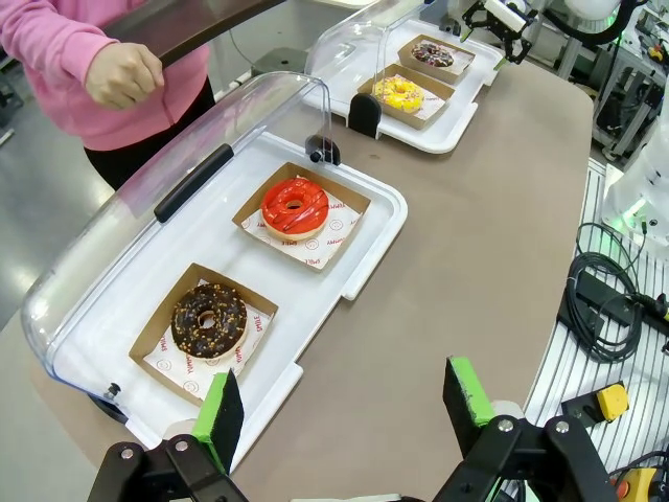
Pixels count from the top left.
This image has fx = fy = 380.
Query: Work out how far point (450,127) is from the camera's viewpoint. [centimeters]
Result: 63.0 centimeters
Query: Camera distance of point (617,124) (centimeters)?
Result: 184.3 centimeters
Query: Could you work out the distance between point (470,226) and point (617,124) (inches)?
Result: 88.1 inches
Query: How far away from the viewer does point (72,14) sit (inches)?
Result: 15.5 inches
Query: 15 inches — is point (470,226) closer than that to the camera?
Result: nope
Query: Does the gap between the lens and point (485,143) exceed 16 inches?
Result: yep
